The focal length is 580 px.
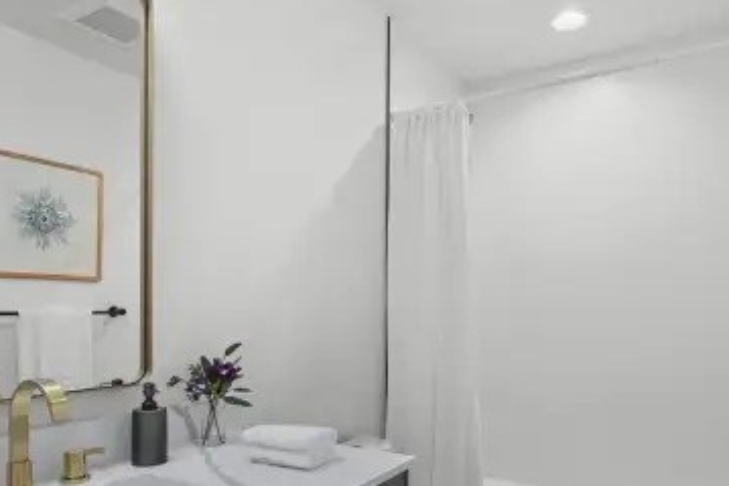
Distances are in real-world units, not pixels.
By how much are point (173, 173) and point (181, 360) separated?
49cm

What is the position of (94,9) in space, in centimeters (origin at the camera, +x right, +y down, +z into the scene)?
(-61, -52, 140)

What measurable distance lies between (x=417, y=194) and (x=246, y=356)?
0.94 meters

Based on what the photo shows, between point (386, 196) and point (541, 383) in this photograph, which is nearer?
point (386, 196)

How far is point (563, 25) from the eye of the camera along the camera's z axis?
2603 mm

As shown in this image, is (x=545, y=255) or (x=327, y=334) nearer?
(x=327, y=334)

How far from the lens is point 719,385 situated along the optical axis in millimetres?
2434

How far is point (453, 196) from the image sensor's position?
2137 mm

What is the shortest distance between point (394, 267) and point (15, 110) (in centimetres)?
136

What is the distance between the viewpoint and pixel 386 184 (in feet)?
7.98

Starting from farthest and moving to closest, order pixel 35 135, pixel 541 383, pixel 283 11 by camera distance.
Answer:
1. pixel 541 383
2. pixel 283 11
3. pixel 35 135

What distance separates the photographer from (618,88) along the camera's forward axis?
283 centimetres

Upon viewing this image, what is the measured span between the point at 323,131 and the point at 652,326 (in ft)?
5.72

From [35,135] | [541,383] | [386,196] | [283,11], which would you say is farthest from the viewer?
[541,383]

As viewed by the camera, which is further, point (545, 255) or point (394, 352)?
point (545, 255)

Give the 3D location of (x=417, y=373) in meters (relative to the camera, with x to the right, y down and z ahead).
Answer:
(0.20, 0.50, 2.13)

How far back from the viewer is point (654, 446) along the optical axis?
8.31 feet

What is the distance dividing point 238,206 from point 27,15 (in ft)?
2.19

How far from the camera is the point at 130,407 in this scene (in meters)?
1.37

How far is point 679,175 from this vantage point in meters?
2.64

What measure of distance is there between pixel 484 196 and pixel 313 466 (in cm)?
221

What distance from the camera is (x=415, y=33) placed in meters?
2.72

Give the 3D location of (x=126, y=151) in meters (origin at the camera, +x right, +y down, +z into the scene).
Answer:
(-0.57, -0.21, 1.43)
